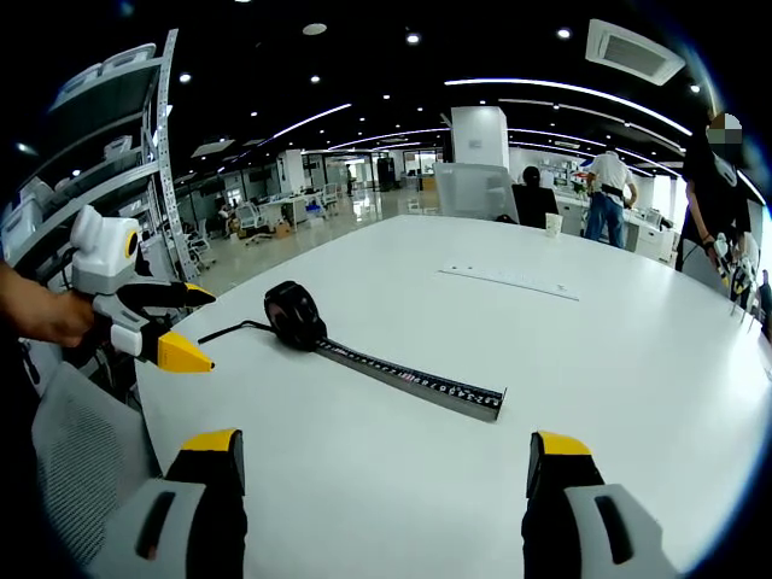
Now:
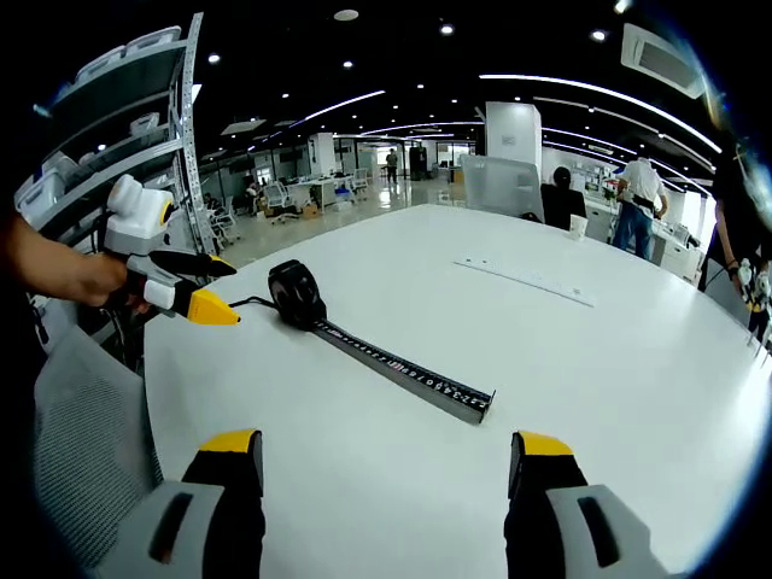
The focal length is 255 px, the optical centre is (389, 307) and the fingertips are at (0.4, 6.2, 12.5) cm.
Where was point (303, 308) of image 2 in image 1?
[304, 328]
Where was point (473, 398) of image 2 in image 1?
[486, 398]
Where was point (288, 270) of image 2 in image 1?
[286, 292]
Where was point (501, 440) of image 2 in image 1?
[515, 434]
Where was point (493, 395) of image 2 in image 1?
[504, 392]
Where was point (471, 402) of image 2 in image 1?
[485, 401]
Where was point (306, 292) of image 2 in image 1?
[307, 312]
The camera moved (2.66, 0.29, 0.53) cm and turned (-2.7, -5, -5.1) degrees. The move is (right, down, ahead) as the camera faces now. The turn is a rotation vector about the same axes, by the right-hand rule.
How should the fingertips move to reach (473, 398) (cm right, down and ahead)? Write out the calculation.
Same point in image 1: (486, 398)
Lens distortion: too large to triangulate
Estimated depth ≈ 20.4 cm
Right of the camera ≈ 7.4 cm
Down from the camera ≈ 7.9 cm
From the fingertips = (right, down, depth) − fingertips = (7.4, 7.9, 20.4) − (0.4, 6.2, 12.5) = (7.0, 1.7, 7.9) cm
Between the fingers? no
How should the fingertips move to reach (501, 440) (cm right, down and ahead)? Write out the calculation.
Same point in image 1: (515, 434)
Lens distortion: too large to triangulate
Estimated depth ≈ 17.5 cm
Right of the camera ≈ 9.2 cm
Down from the camera ≈ 11.0 cm
From the fingertips = (right, down, depth) − fingertips = (9.2, 11.0, 17.5) − (0.4, 6.2, 12.5) = (8.8, 4.8, 5.0) cm
Between the fingers? no
